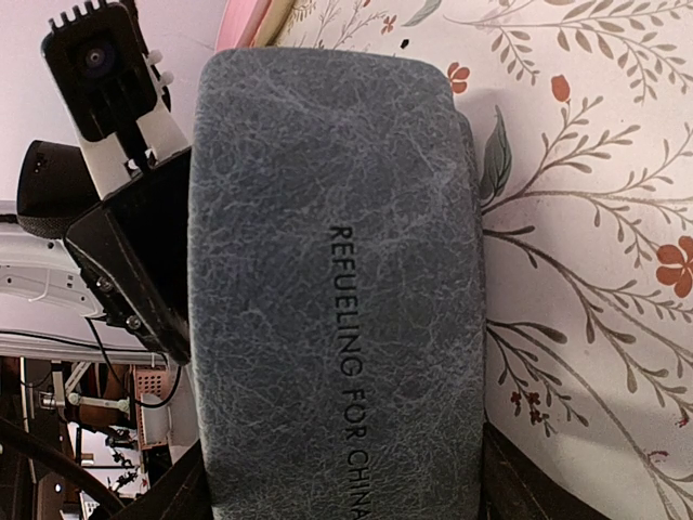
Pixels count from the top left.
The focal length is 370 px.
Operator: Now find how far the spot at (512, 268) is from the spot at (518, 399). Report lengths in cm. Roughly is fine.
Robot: 4
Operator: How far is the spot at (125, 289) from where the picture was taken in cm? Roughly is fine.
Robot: 10
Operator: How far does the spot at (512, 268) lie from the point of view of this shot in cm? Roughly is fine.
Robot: 10
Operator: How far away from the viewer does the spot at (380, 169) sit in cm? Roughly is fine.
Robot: 8
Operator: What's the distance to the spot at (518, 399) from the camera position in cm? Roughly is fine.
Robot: 10
